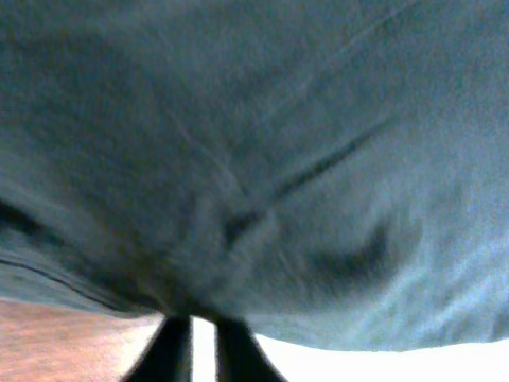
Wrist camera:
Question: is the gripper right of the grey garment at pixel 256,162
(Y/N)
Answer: N

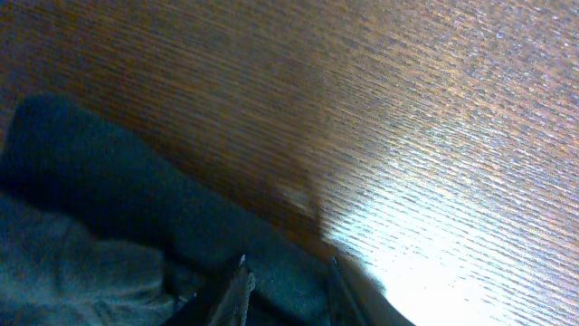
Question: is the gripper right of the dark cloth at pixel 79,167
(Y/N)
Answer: Y

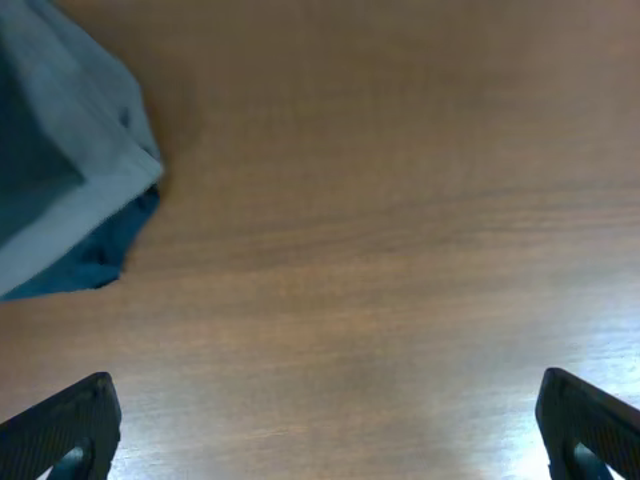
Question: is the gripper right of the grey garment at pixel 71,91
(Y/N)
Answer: Y

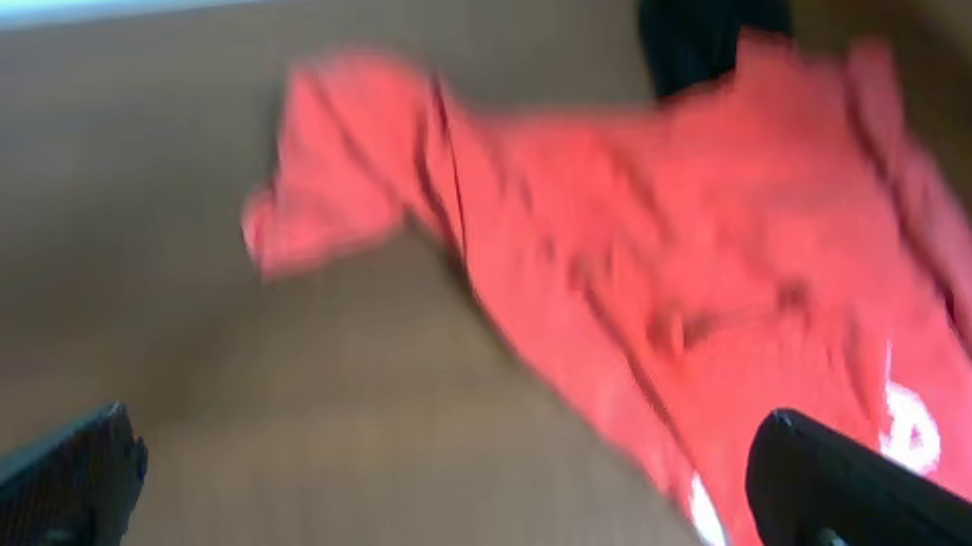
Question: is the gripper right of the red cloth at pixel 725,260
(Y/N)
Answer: N

